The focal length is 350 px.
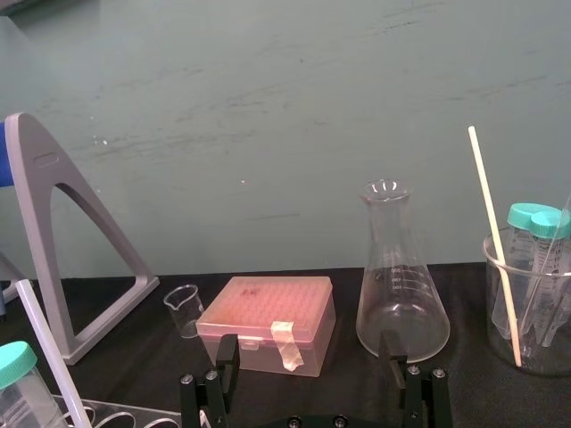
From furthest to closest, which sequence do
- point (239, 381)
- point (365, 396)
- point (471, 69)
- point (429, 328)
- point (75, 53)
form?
point (75, 53) → point (471, 69) → point (239, 381) → point (429, 328) → point (365, 396)

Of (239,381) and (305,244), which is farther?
(305,244)

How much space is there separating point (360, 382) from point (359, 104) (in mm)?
474

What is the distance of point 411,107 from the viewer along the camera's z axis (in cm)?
59.7

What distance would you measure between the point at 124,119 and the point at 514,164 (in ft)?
2.544

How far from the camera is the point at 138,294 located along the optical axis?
0.497 m

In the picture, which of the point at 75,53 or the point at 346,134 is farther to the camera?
the point at 75,53

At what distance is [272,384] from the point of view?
317 mm

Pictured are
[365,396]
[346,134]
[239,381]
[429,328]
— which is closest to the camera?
[365,396]

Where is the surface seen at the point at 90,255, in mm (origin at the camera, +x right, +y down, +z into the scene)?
(-572, 103, 1005)

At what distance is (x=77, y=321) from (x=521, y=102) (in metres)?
0.744

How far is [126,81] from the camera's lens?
0.727m

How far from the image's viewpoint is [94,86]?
75.5 centimetres

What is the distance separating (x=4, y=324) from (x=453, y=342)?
613 millimetres

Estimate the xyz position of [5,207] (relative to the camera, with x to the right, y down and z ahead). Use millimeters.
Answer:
(-833, -36, 1023)

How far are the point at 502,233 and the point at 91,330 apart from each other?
1.520 feet

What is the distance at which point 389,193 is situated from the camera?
0.281 m

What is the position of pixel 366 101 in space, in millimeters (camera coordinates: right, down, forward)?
(135, -208, 613)

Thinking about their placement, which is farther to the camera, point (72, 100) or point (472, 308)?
point (72, 100)

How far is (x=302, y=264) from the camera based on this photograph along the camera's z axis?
2.615ft

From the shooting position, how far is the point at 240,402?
1.008 feet

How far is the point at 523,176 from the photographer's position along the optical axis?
593mm

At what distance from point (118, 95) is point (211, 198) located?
0.964 ft
